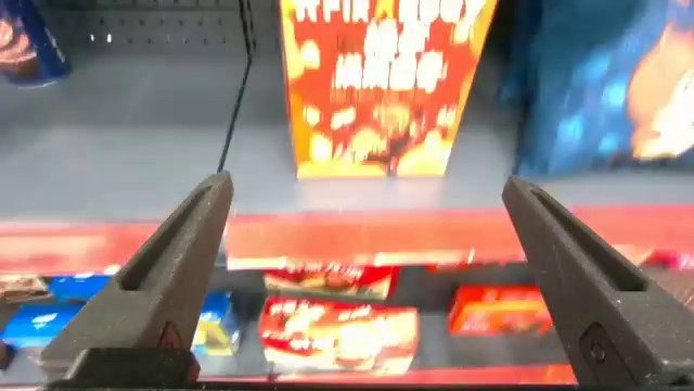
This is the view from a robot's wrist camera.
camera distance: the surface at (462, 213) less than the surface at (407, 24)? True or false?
False.

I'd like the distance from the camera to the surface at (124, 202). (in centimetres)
Approx. 29.6 cm.

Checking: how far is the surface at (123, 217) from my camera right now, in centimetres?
Approx. 28.5 cm.

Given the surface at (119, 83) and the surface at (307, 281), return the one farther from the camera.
The surface at (307, 281).

